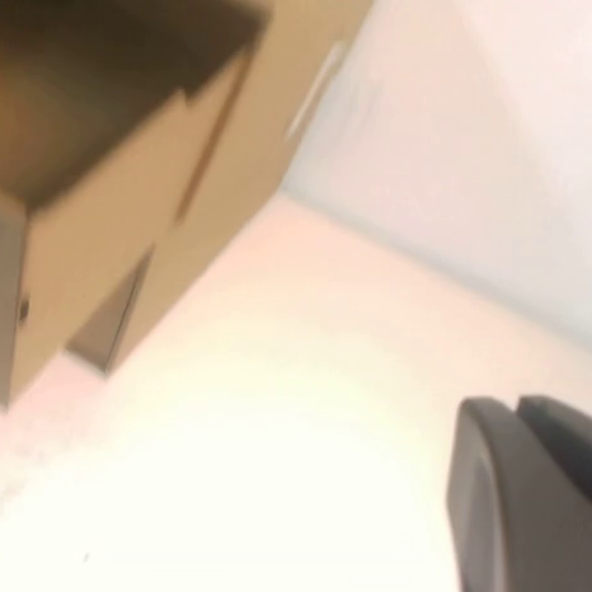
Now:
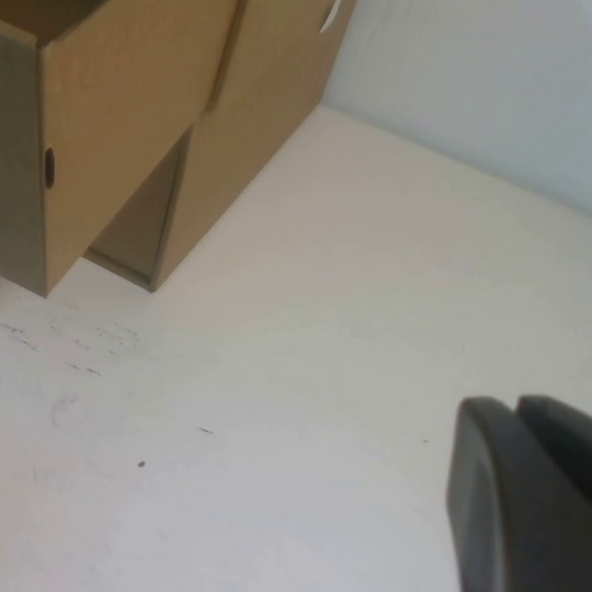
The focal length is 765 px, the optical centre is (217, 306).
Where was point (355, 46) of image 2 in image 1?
[314, 140]
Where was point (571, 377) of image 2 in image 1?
hidden
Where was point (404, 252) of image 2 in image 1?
[352, 344]
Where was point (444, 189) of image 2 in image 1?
[392, 282]
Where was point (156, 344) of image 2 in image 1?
[107, 433]
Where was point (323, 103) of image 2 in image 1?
[281, 188]
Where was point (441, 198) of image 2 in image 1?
[389, 291]
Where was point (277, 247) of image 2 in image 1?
[231, 334]
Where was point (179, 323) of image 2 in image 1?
[131, 410]
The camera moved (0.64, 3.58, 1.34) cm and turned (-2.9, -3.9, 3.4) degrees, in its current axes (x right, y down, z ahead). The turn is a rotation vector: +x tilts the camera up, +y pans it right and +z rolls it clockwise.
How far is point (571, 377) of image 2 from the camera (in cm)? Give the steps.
Same point in image 1: hidden, so can't triangulate
Depth by eye ~ 56.1 cm
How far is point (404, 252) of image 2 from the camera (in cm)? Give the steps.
Same point in image 1: (352, 344)
Lens distortion: small
Without the rotation = (352, 344) rotated by (2.9, 3.9, -3.4) degrees = (407, 296)
Disparity in y = 296 - 252 = 44 px
Pixels from centre = 296 - 306 = -10 px
Depth = (focal length * move down - pixels from centre * move ahead) / disparity = (765 * 3.58 - (-10) * 1.34) / 44 = (2738.7 - (-13.4)) / 44 = 2752.1 / 44 = 62.5 cm
